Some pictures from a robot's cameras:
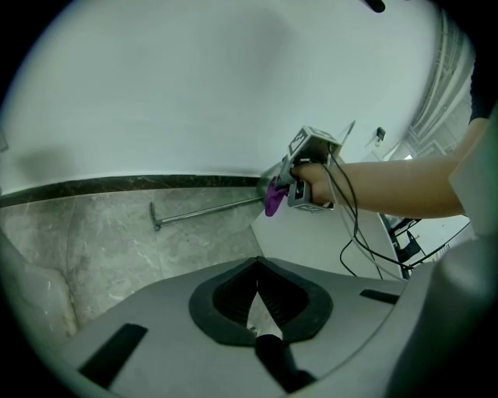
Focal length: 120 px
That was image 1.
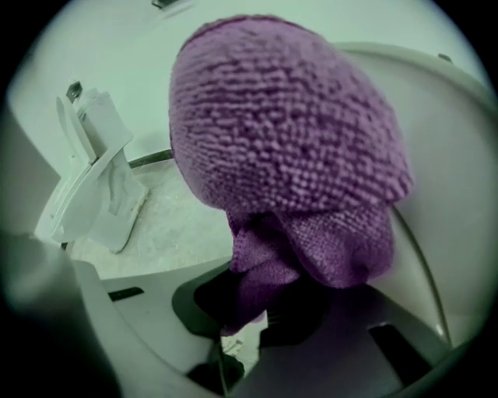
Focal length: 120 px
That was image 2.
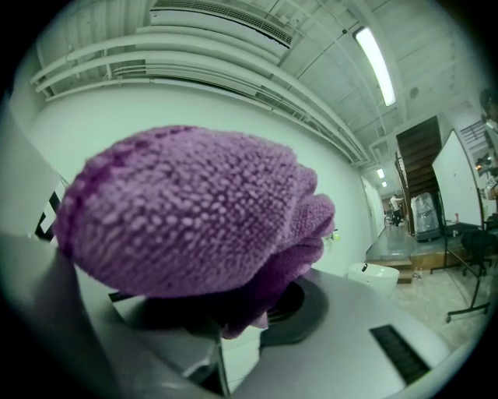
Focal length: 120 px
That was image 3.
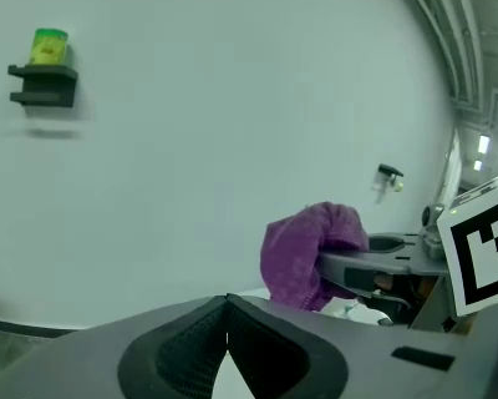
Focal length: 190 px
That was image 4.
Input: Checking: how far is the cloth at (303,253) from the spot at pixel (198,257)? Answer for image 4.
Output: 64.1 cm
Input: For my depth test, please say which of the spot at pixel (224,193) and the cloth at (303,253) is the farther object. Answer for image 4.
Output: the spot at pixel (224,193)
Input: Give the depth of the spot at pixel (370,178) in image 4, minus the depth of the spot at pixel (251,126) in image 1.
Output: 72.6 cm
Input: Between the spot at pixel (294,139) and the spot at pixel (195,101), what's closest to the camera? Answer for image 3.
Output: the spot at pixel (195,101)
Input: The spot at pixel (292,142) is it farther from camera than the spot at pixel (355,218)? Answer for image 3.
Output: no
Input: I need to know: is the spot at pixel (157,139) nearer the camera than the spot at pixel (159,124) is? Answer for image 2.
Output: no
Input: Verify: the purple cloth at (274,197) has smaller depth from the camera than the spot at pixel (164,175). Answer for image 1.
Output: yes
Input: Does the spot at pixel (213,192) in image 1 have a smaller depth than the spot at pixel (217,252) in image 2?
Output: no
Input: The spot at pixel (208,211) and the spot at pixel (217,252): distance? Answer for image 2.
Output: 20.4 cm
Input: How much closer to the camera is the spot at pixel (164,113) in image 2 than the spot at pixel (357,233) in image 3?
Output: 122.8 cm
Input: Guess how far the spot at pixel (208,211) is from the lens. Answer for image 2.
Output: 55.7 cm
